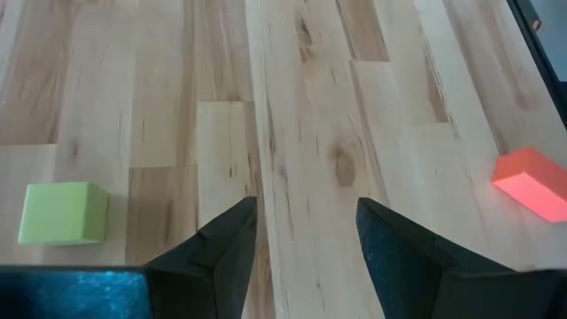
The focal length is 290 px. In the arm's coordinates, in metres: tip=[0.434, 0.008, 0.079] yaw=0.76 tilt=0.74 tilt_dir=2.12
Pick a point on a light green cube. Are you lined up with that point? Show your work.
Light green cube: at (62, 213)
Where the gripper would land if it went straight down: (276, 238)
Offset right in the picture ≈ -0.116 m
Offset up in the picture ≈ 0.007 m
Picture right, in the arm's axes = (cos(yaw), sin(yaw)) = (cos(0.76), sin(0.76)) = (0.725, 0.689)
Picture up, in the arm's axes = (-sin(yaw), cos(yaw)) = (-0.689, 0.725)
Move = offset right * picture right + offset up * picture up = -0.116 * (0.725, 0.689) + 0.007 * (-0.689, 0.725) = (-0.089, -0.075) m
Goal = tip + move = (0.434, 0.008) + (-0.089, -0.075) = (0.345, -0.067) m
Distance to move = sqrt((-0.089)^2 + (-0.075)^2) = 0.116 m
Lined up (within 0.02 m)? 0.116 >= 0.02, so no
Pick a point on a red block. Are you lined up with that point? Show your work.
Red block: at (532, 181)
Where the gripper would land if it went straight down: (276, 238)
Offset right in the picture ≈ 0.196 m
Offset up in the picture ≈ 0.044 m
Picture right, in the arm's axes = (cos(yaw), sin(yaw)) = (cos(0.76), sin(0.76)) = (0.725, 0.689)
Picture up, in the arm's axes = (-sin(yaw), cos(yaw)) = (-0.689, 0.725)
Move = offset right * picture right + offset up * picture up = 0.196 * (0.725, 0.689) + 0.044 * (-0.689, 0.725) = (0.112, 0.167) m
Goal = tip + move = (0.434, 0.008) + (0.112, 0.167) = (0.546, 0.175) m
Distance to move = sqrt(0.112^2 + 0.167^2) = 0.201 m
Lined up (within 0.02 m)? 0.201 >= 0.02, so no
